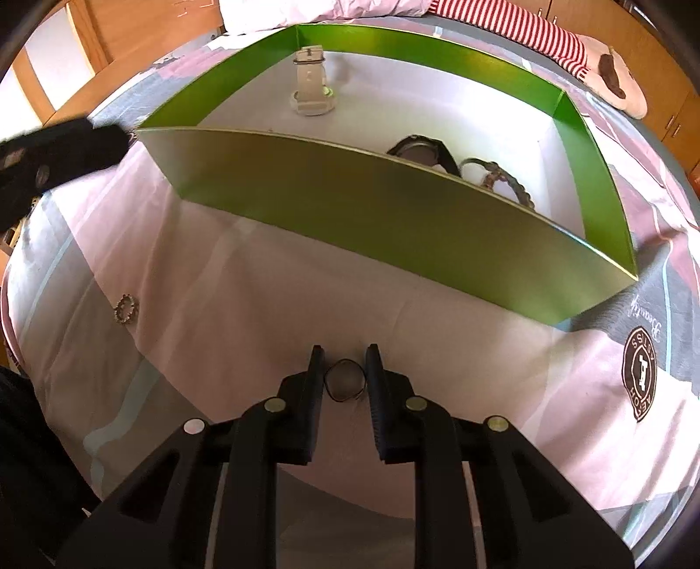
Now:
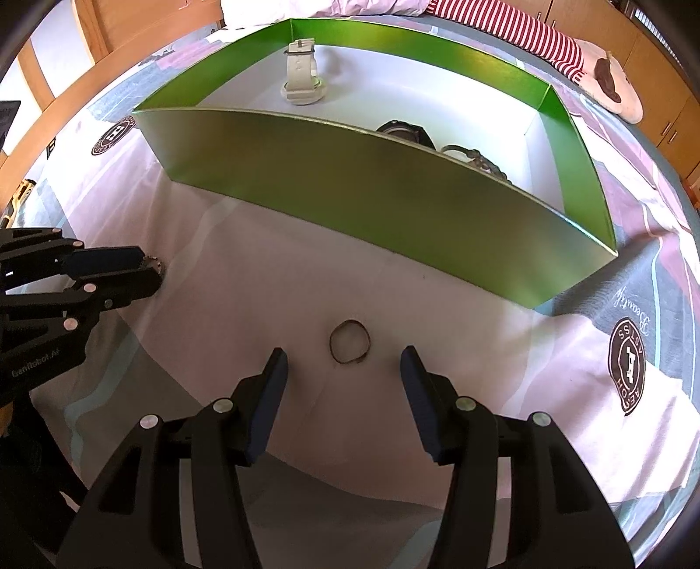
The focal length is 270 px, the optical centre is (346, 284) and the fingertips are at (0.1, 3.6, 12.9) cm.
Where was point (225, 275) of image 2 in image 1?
[246, 306]
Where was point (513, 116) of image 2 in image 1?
[527, 122]
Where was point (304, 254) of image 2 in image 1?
[329, 282]
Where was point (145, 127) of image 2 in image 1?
[150, 144]
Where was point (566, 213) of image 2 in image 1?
[586, 230]
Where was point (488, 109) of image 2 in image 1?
[501, 116]
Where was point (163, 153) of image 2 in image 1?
[170, 171]
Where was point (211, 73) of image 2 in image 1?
[218, 84]
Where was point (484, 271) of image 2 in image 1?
[505, 292]
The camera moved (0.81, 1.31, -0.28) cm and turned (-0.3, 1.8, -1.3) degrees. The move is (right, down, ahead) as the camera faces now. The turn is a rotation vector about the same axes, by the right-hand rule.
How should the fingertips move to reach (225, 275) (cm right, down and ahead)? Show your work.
Same point in image 1: (246, 306)
Lens distortion: too large to triangulate
Depth by eye ≈ 13.8 cm
Right of the camera ≈ -6.6 cm
Down from the camera ≈ -0.5 cm
From the fingertips = (right, down, depth) − fingertips = (-6.6, -0.5, 13.8) − (0.1, 3.6, 12.9) = (-6.7, -4.1, 0.9) cm
If I closed now, would that point be between the fingertips? no
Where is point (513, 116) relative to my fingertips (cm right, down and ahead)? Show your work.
Same point in image 1: (527, 122)
Lens distortion: too large to triangulate
Depth by eye ≈ 18.9 cm
Right of the camera ≈ 16.6 cm
Down from the camera ≈ -16.7 cm
From the fingertips = (right, down, depth) − fingertips = (16.6, -16.7, 18.9) − (0.1, 3.6, 12.9) = (16.5, -20.3, 6.0) cm
If I closed now, would that point be between the fingertips? no
